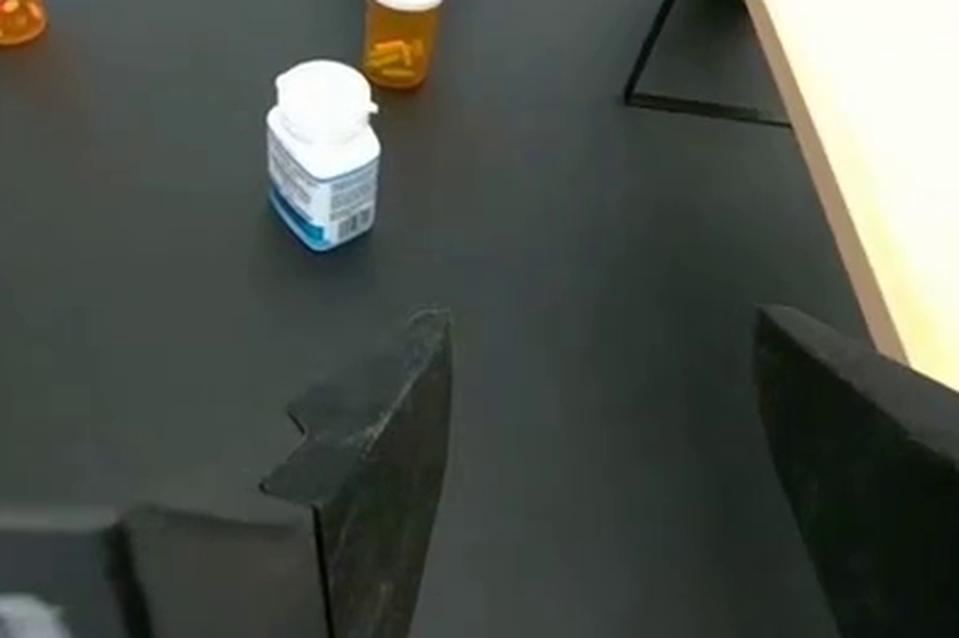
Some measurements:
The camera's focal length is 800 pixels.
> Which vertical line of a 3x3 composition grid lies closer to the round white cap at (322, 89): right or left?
left
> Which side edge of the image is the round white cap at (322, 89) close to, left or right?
left
